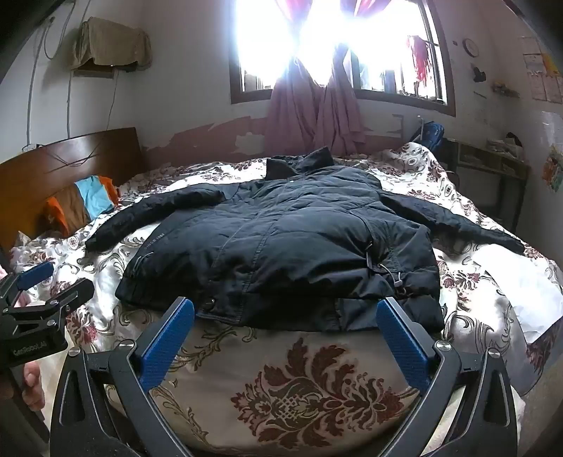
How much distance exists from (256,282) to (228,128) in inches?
59.67

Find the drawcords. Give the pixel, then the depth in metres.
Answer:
[397, 283], 0.211 metres

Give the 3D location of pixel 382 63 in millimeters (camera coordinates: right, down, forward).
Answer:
(748, -1320, 1121)

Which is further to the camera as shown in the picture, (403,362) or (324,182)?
(324,182)

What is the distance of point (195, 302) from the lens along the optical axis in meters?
0.24

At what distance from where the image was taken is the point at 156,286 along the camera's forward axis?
0.27 meters

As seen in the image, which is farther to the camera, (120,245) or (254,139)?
(254,139)

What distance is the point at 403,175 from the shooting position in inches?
41.12

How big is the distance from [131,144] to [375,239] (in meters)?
1.92

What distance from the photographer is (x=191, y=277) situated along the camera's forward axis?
261mm

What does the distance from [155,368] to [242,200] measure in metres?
0.61

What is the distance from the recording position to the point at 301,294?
21.5 centimetres

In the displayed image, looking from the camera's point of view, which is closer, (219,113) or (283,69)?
(283,69)

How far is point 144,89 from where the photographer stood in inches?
49.57

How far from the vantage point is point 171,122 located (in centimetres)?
141.6

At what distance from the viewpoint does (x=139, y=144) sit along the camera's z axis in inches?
58.94

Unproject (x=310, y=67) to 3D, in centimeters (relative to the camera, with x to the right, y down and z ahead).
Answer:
(19.3, -122.1, 120.5)

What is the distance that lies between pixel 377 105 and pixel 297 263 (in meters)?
1.53
